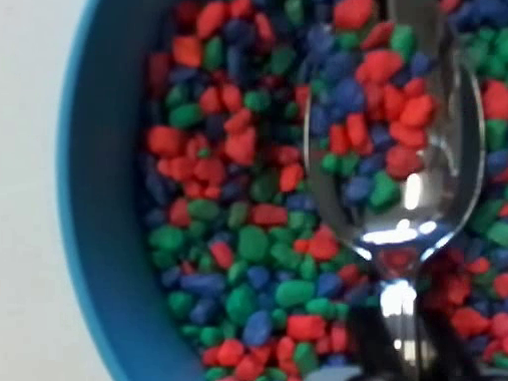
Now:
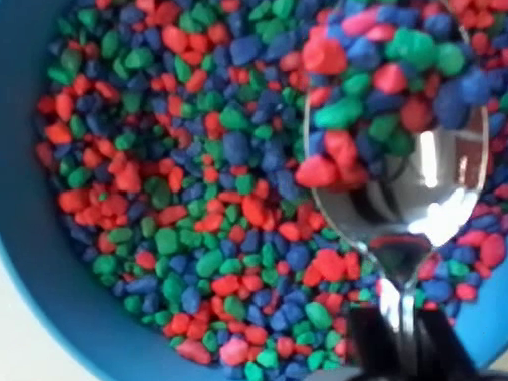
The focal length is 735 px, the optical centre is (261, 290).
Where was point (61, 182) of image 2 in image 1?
[161, 113]
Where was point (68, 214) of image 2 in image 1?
[152, 154]
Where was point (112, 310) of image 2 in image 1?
[151, 302]
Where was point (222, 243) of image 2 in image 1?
[322, 277]
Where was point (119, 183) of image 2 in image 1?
[229, 146]
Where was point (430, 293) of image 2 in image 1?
out of view
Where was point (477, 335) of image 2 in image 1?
out of view
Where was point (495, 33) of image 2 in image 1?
out of view
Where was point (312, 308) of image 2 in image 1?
out of view
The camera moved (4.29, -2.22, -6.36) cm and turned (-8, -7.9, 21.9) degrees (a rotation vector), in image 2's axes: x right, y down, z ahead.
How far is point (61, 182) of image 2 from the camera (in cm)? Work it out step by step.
In image 1: (161, 113)
Lens distortion: small
With the camera's turn undone = (161, 113) rotated by (8, 7.9, -21.9) degrees = (179, 39)
Disparity in y = 39 - 182 = -143 px
Pixels from centre = 39 - 290 = -251 px
Depth = (focal length × move down - pixels from centre × move ahead) / disparity = (735 × (-2.22) - (-251) × (-6.36)) / (-143) = (-1631.7 - 1596.36) / (-143) = -3228.06 / (-143) = 22.6 cm
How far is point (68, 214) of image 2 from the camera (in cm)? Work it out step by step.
In image 1: (152, 154)
Lens distortion: small
With the camera's turn undone = (152, 154) rotated by (8, 7.9, -21.9) degrees = (187, 83)
Disparity in y = 83 - 214 = -131 px
Pixels from centre = 83 - 290 = -207 px
Depth = (focal length × move down - pixels from centre × move ahead) / disparity = (735 × (-2.22) - (-207) × (-6.36)) / (-131) = (-1631.7 - 1316.52) / (-131) = -2948.22 / (-131) = 22.5 cm
